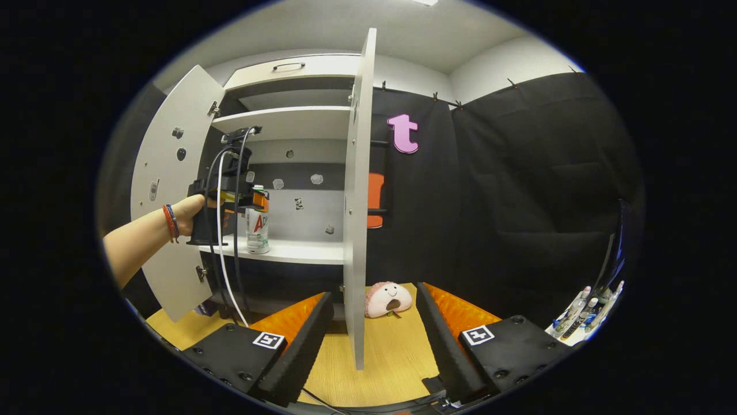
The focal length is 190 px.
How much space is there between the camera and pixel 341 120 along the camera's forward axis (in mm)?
531

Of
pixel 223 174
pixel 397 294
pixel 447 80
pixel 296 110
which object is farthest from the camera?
pixel 447 80

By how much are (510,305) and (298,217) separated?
1203mm

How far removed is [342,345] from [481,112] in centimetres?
162.8

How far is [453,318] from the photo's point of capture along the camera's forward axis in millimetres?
88

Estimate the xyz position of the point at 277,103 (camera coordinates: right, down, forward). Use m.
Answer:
(-0.390, -0.521, 0.582)

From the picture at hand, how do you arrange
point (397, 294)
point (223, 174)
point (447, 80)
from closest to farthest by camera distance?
point (223, 174)
point (397, 294)
point (447, 80)

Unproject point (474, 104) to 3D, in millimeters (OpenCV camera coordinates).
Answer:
(773, -900, 983)

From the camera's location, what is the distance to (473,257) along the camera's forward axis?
982 mm

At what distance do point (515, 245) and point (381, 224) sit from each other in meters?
0.76

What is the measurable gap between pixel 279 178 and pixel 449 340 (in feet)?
2.63

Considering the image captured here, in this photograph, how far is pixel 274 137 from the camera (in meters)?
0.65

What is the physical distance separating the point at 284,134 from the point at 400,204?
2.376 ft

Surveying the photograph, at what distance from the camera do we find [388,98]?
103.1 cm

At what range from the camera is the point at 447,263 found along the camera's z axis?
3.533ft

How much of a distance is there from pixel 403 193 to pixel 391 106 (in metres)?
0.67

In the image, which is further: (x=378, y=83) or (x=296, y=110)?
(x=378, y=83)

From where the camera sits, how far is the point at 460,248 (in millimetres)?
1081

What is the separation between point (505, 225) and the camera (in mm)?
814

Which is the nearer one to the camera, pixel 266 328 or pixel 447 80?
pixel 266 328

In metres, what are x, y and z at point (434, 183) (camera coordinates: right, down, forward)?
(0.396, -0.201, 1.065)

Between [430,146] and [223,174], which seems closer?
[223,174]

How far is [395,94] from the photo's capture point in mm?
1046
